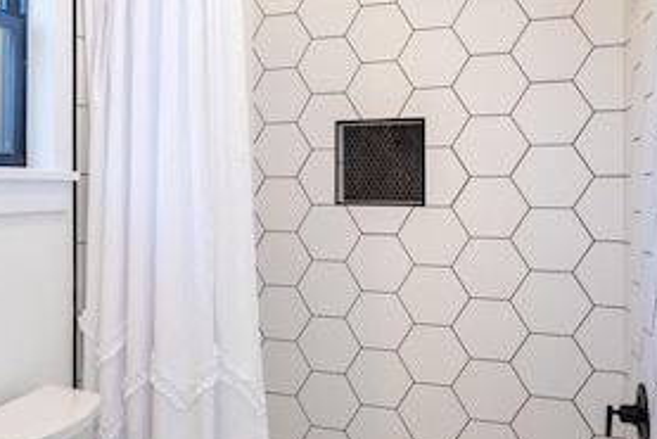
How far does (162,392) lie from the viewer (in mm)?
1754

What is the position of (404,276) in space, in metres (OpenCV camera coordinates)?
(0.23, 0.19, 2.51)

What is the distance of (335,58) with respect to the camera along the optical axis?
8.33 feet

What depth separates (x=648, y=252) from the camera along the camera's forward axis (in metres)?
2.06

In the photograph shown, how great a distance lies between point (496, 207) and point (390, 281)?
0.41 metres

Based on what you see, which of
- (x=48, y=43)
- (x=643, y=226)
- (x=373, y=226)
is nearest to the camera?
(x=48, y=43)

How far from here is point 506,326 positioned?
246 cm

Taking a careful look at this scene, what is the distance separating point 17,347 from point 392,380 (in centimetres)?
131

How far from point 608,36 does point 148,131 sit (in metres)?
1.43

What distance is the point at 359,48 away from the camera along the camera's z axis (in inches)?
99.3

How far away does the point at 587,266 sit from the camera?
7.89 ft

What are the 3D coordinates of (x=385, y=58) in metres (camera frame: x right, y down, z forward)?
(0.17, -0.54, 2.50)

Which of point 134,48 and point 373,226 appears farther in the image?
point 373,226

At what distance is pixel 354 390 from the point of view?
8.39ft

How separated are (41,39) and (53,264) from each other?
596 millimetres

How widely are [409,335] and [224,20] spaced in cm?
126

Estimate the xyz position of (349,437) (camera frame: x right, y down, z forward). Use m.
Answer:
(0.06, 0.76, 2.56)

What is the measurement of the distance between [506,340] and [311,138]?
0.91 metres

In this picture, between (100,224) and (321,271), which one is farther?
(321,271)

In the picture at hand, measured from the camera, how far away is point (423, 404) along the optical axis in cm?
251

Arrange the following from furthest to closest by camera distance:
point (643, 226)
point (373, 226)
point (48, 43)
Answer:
point (373, 226), point (643, 226), point (48, 43)

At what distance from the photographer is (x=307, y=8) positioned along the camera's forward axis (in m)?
2.56

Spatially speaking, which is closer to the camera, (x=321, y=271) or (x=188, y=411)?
(x=188, y=411)
